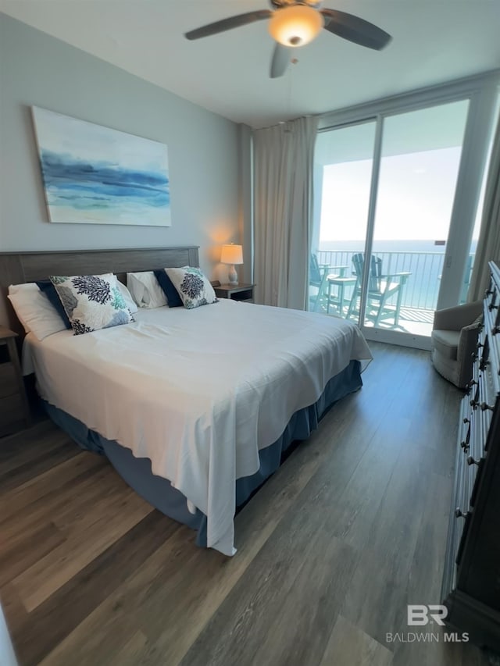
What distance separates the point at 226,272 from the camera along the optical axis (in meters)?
4.31

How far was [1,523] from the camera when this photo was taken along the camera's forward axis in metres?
1.48

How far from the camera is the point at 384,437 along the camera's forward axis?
2.10 m

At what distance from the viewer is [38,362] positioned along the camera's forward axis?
84.0 inches

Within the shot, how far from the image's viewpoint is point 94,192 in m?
2.68

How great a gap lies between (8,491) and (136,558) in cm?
91

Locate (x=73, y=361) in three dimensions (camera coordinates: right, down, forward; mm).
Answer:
(-1062, 173, 1820)

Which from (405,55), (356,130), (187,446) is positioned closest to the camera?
(187,446)

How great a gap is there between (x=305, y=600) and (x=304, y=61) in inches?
142

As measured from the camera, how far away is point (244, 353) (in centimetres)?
175

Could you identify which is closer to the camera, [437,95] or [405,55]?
[405,55]

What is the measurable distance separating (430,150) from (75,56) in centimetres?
361

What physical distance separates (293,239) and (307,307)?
0.95 m

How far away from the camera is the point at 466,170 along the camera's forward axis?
3.05 meters

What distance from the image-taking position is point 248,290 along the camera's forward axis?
14.0 ft

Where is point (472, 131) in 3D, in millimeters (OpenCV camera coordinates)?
(2176, -1973, 2971)

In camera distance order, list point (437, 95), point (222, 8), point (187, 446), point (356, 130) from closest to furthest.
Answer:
point (187, 446)
point (222, 8)
point (437, 95)
point (356, 130)

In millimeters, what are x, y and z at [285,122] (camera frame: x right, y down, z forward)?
(455, -2688, 3881)

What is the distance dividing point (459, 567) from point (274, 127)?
15.1 ft

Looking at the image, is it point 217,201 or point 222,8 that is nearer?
point 222,8

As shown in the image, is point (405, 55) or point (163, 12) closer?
point (163, 12)

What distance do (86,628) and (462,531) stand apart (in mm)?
1404

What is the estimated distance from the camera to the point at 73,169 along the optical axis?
252 centimetres
